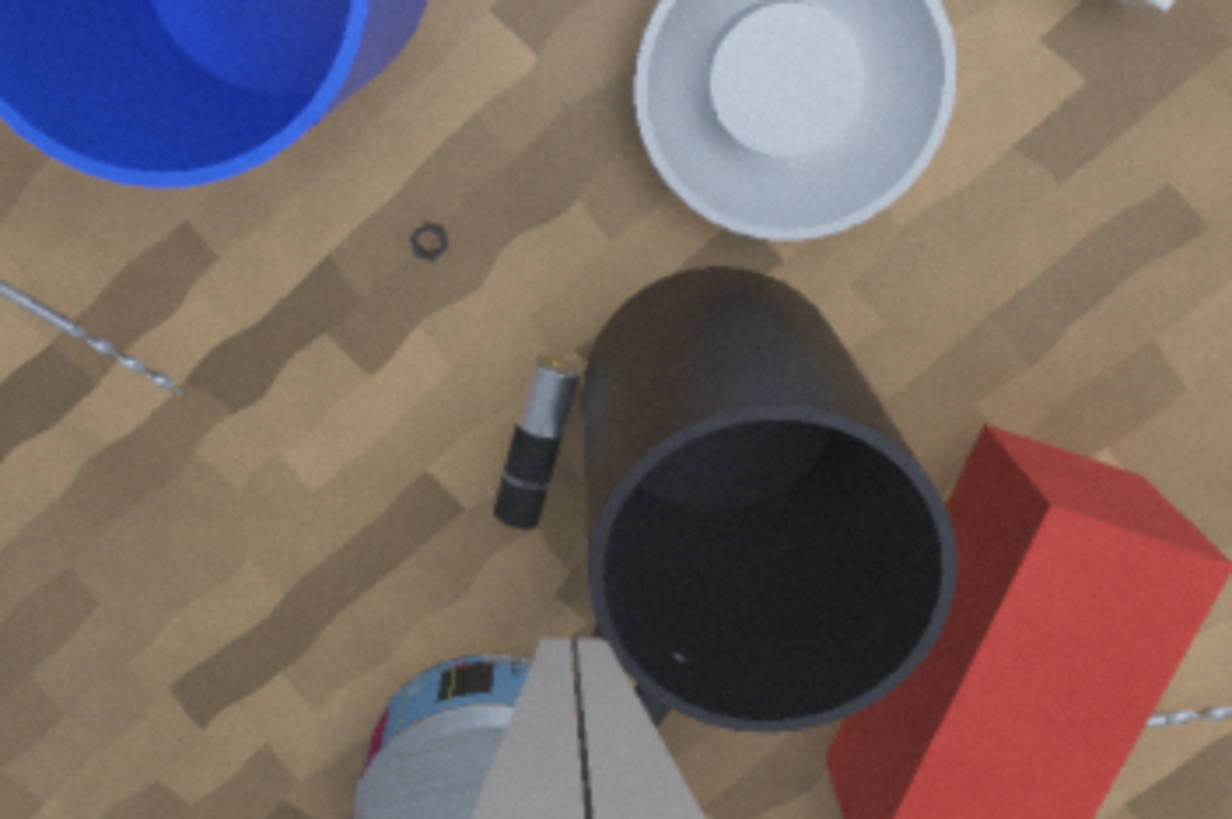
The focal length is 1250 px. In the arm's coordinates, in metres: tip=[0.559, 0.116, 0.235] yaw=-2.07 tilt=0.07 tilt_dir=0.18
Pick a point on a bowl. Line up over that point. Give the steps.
Bowl: pixel (887, 110)
Going straight down, the gripper lands at: (570, 292)
Error right in the image: about 0.083 m
Error up in the image: about 0.055 m
Image right, in the arm's axes = (cos(yaw), sin(yaw)) = (cos(-2.07), sin(-2.07)) = (-0.479, -0.878)
Image up, in the arm's axes = (-sin(yaw), cos(yaw)) = (0.878, -0.479)
Move = error right * image right + error up * image up = 0.083 * (-0.479, -0.878) + 0.055 * (0.878, -0.479) = (0.009, -0.099) m
Target = tip + move = (0.559, 0.116) + (0.009, -0.099) = (0.568, 0.017) m
Distance to move = sqrt(0.009^2 + (-0.099)^2) = 0.099 m
Already lined up (within 0.02 m)? 0.099 >= 0.02, so no
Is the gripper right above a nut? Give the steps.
Nut: pixel (425, 253)
Going straight down, the gripper lands at: (570, 292)
Error right in the image: about -0.042 m
Error up in the image: about 0.011 m
Image right, in the arm's axes = (cos(yaw), sin(yaw)) = (cos(-2.07), sin(-2.07)) = (-0.479, -0.878)
Image up, in the arm's axes = (-sin(yaw), cos(yaw)) = (0.878, -0.479)
Move = error right * image right + error up * image up = -0.042 * (-0.479, -0.878) + 0.011 * (0.878, -0.479) = (0.030, 0.032) m
Target = tip + move = (0.559, 0.116) + (0.030, 0.032) = (0.589, 0.148) m
Distance to move = sqrt(0.030^2 + 0.032^2) = 0.044 m
Lined up (within 0.02 m)? 0.044 >= 0.02, so no
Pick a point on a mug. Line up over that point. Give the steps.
Mug: pixel (754, 516)
Going straight down, the gripper lands at: (570, 292)
Error right in the image: about 0.056 m
Error up in the image: about -0.063 m
Image right, in the arm's axes = (cos(yaw), sin(yaw)) = (cos(-2.07), sin(-2.07)) = (-0.479, -0.878)
Image up, in the arm's axes = (-sin(yaw), cos(yaw)) = (0.878, -0.479)
Move = error right * image right + error up * image up = 0.056 * (-0.479, -0.878) + (-0.063) * (0.878, -0.479) = (-0.082, -0.019) m
Target = tip + move = (0.559, 0.116) + (-0.082, -0.019) = (0.477, 0.097) m
Distance to move = sqrt((-0.082)^2 + (-0.019)^2) = 0.084 m
Already lined up (within 0.02 m)? 0.084 >= 0.02, so no
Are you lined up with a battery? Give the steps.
Battery: pixel (537, 442)
Going straight down, the gripper lands at: (570, 292)
Error right in the image: about -0.008 m
Error up in the image: about -0.041 m
Image right, in the arm's axes = (cos(yaw), sin(yaw)) = (cos(-2.07), sin(-2.07)) = (-0.479, -0.878)
Image up, in the arm's axes = (-sin(yaw), cos(yaw)) = (0.878, -0.479)
Move = error right * image right + error up * image up = -0.008 * (-0.479, -0.878) + (-0.041) * (0.878, -0.479) = (-0.032, 0.027) m
Target = tip + move = (0.559, 0.116) + (-0.032, 0.027) = (0.527, 0.143) m
Distance to move = sqrt((-0.032)^2 + 0.027^2) = 0.042 m
Lined up (within 0.02 m)? 0.042 >= 0.02, so no
